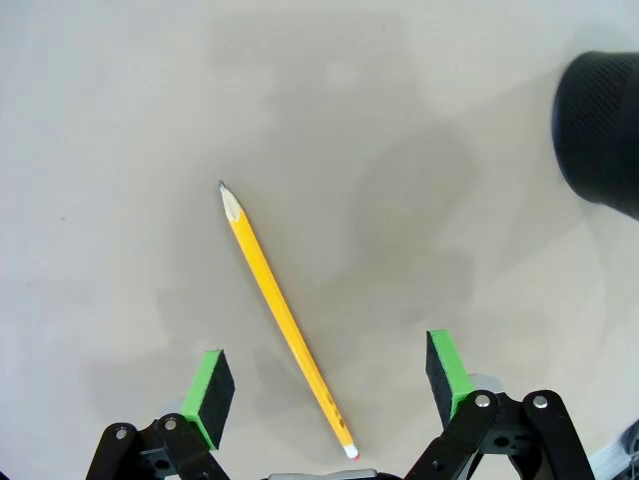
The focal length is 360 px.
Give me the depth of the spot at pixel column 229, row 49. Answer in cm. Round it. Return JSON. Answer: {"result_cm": 13}
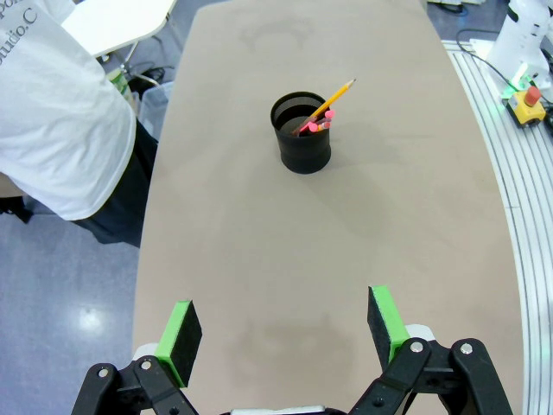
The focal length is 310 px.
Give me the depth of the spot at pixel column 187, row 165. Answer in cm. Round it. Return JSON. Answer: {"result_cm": 54}
